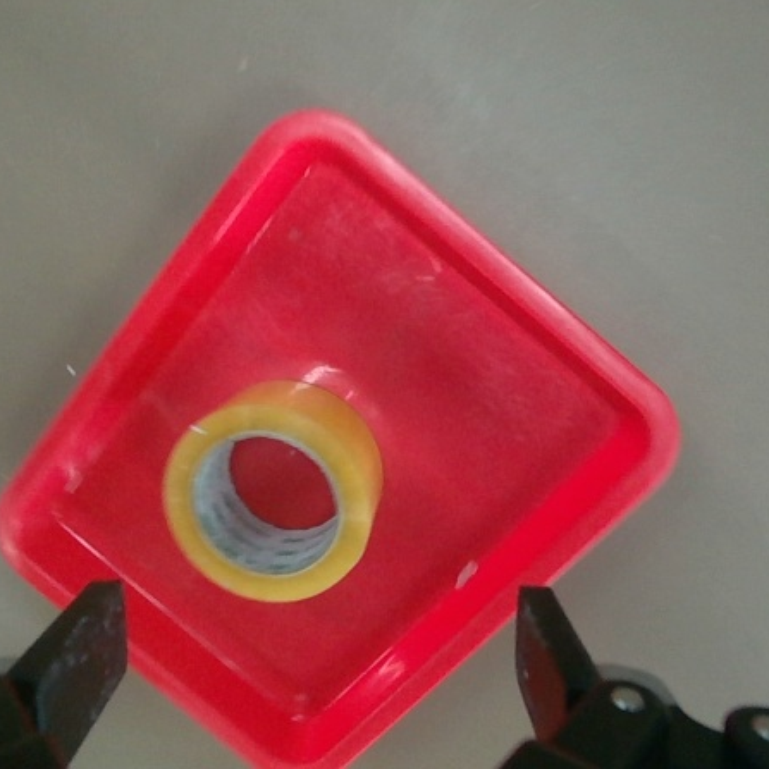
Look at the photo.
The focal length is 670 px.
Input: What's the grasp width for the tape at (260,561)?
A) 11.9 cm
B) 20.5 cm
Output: A
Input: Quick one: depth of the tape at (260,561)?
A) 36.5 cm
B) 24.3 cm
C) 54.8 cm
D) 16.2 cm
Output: A
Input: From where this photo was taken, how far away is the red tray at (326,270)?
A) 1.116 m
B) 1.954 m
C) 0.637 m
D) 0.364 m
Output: D
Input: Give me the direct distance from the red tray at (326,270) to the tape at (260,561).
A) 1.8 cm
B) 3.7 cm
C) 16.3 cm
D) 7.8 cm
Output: C
